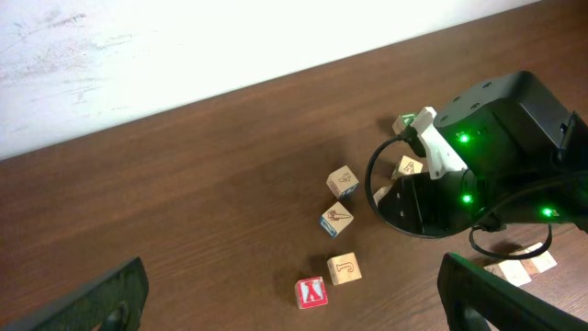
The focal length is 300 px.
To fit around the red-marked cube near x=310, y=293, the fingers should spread 3 cm.
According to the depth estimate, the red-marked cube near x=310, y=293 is 34 cm from the camera.
